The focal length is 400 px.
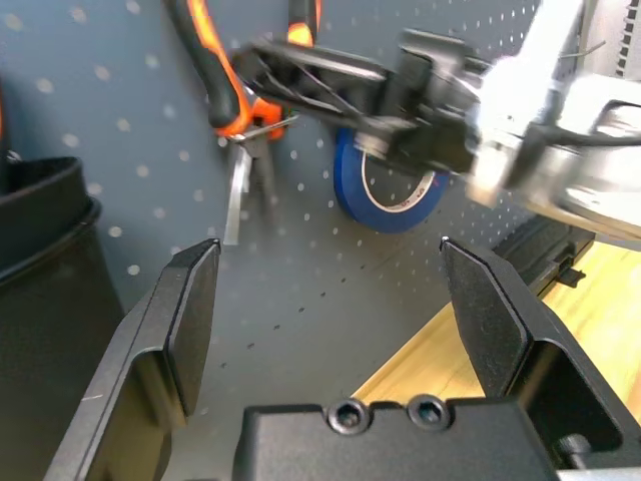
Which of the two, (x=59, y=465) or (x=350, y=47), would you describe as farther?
(x=350, y=47)

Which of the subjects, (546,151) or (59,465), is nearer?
(59,465)

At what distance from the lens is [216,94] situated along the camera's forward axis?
195 mm

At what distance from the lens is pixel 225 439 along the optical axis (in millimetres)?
286

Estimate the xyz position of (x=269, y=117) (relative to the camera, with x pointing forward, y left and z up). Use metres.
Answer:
(0.216, 0.027, 0.068)

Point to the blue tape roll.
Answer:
(386, 204)

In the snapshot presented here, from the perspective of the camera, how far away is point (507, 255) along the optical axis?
490mm

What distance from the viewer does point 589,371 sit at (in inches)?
2.90

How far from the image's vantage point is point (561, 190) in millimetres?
161

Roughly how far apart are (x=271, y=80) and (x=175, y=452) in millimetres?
238

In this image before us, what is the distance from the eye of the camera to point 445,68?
169mm

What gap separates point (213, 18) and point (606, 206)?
0.206 meters

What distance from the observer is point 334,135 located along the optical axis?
28.1cm

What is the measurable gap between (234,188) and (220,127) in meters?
0.041

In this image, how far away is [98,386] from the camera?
70mm

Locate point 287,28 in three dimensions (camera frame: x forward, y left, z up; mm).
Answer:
(234, 19, 127)

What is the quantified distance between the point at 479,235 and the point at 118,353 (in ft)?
1.522
